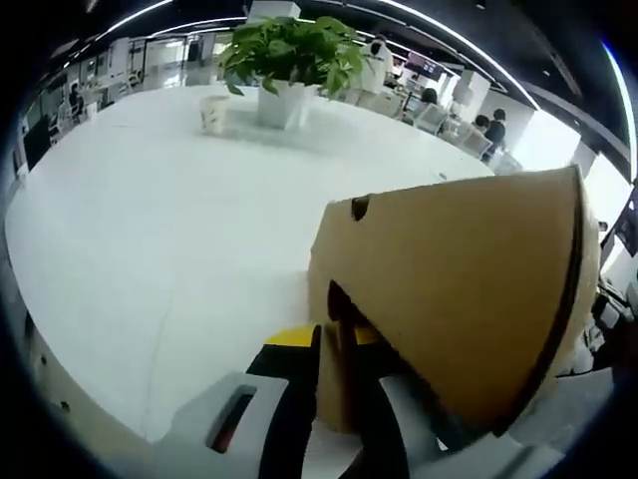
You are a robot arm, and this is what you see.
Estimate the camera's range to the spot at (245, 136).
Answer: 411 millimeters
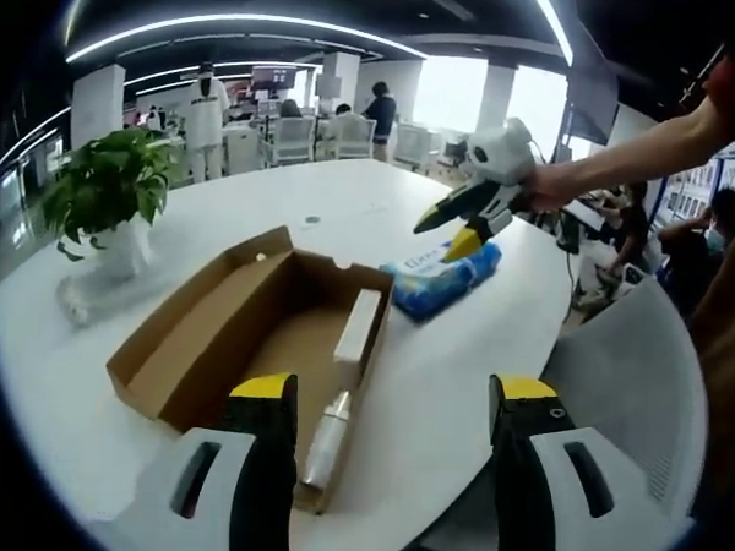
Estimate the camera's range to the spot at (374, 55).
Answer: 4605 millimeters
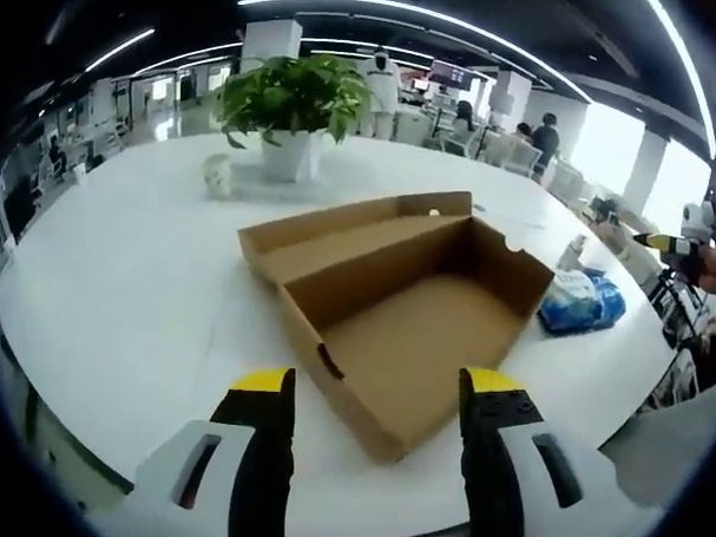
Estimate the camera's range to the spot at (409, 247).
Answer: 275 millimeters
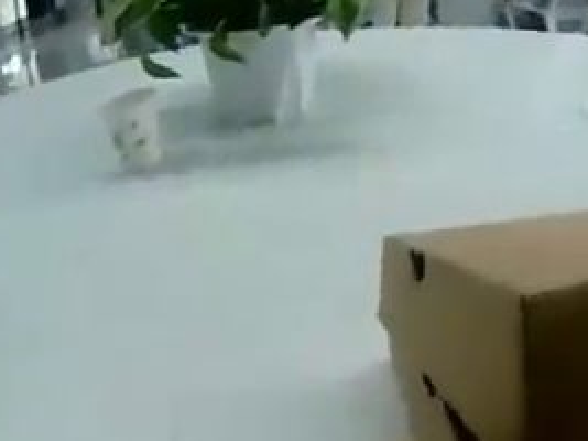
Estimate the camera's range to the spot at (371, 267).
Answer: 342 millimeters
